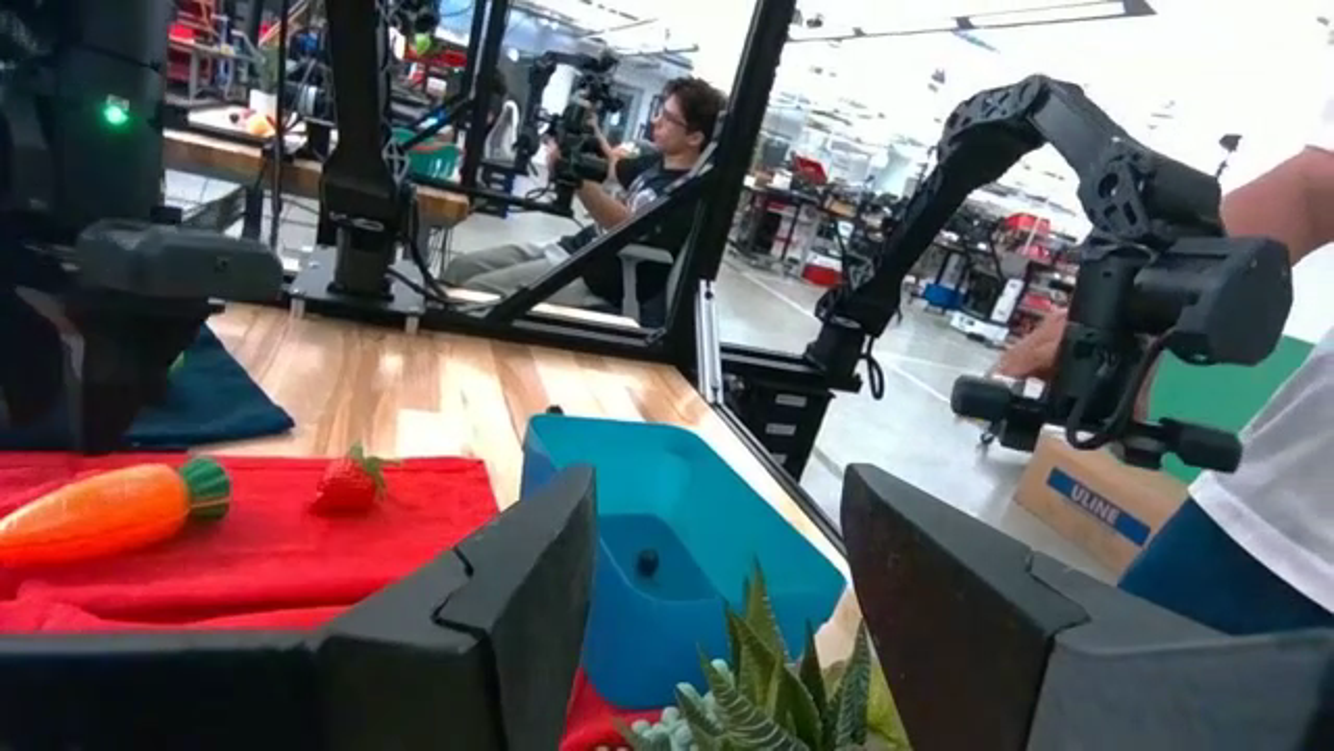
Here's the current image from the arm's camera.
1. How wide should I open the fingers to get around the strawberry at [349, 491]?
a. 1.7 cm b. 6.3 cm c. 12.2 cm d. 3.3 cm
d
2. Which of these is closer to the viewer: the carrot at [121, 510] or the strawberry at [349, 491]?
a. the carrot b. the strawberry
a
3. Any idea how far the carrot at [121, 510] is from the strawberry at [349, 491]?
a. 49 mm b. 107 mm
b
